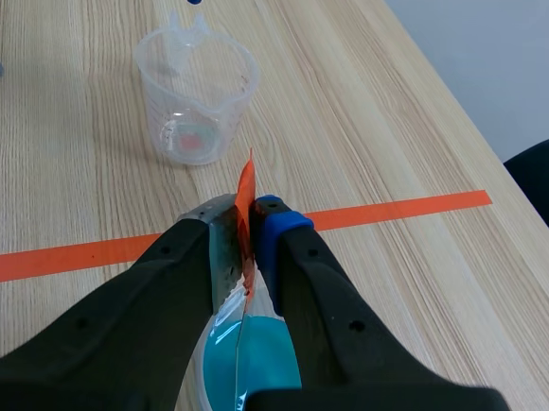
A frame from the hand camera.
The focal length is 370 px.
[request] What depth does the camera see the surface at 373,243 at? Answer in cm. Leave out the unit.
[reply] 35.0
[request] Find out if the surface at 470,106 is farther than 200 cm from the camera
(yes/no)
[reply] No.
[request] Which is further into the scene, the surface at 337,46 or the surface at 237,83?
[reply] surface at 337,46
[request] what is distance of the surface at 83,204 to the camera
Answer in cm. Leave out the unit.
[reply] 29.3
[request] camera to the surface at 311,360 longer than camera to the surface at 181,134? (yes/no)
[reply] No.
